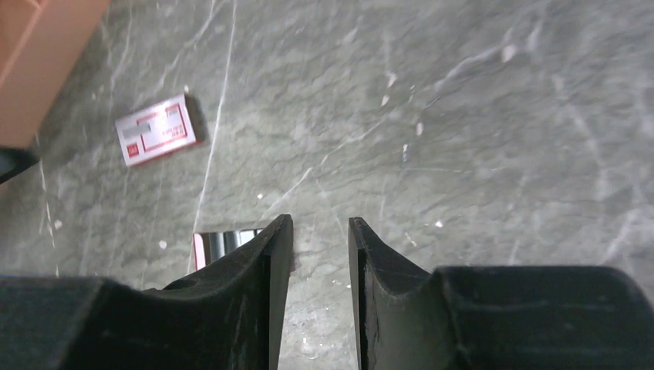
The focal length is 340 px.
> Sideways distance, fingertips to the staples at [227, 241]? [m] Number only. Use signs: + is right.
-0.078
> How deep is the staples at [227, 241] relative to the fingertips, in the gripper's pointing direction? [m] Number only.
0.053
